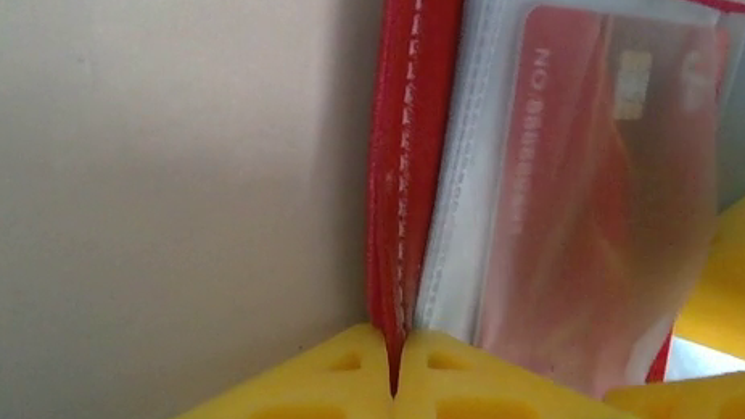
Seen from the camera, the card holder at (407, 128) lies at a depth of 8.3 cm.
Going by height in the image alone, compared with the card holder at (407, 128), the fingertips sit lower.
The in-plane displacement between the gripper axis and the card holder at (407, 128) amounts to 0.1 cm to the right and 3.6 cm up.
